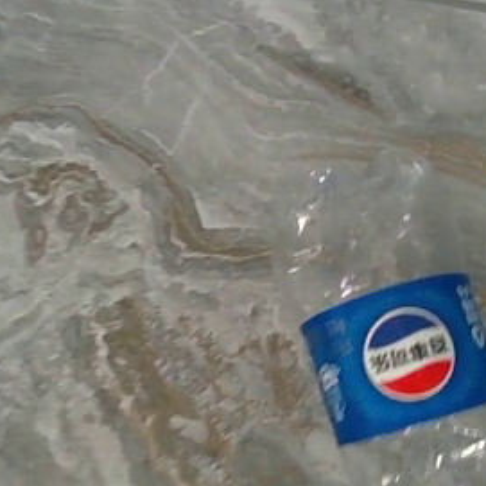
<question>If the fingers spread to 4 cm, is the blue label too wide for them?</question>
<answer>yes</answer>
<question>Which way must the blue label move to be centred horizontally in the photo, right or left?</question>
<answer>left</answer>
